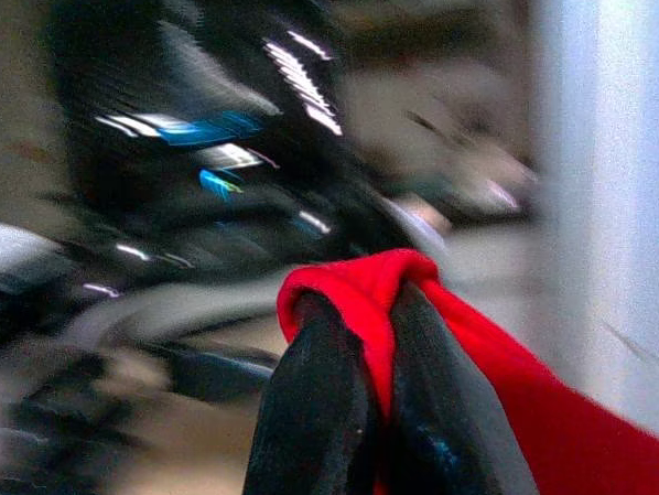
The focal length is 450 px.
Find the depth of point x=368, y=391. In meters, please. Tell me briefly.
In camera coordinates, point x=368, y=391 has a depth of 0.062 m.

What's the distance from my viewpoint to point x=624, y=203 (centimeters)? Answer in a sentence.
Relative to the camera, point x=624, y=203 sits at a depth of 25.8 cm.

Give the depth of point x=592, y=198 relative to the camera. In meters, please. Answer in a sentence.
From where the picture was taken, point x=592, y=198 is about 0.280 m away.

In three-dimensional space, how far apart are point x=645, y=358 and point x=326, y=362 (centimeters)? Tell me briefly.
The estimated distance from point x=326, y=362 to point x=645, y=358 is 28.3 cm.

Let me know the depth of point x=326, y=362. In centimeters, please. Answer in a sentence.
Seen from the camera, point x=326, y=362 lies at a depth of 6.3 cm.

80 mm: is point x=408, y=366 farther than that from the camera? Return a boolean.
False

